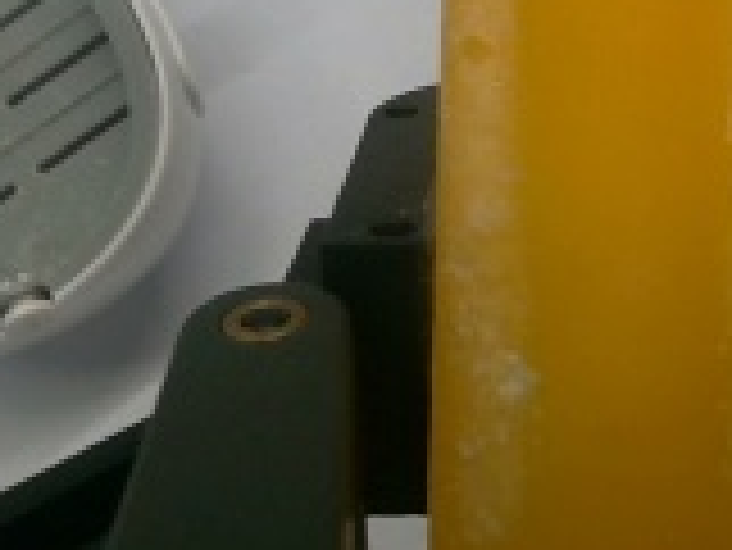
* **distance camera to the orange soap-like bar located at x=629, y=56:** 7.7 centimeters
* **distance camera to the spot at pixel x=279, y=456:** 6.6 centimeters
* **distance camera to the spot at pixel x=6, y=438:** 23.4 centimeters
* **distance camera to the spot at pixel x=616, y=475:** 7.2 centimeters
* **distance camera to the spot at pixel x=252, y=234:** 23.7 centimeters
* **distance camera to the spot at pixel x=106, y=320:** 23.7 centimeters
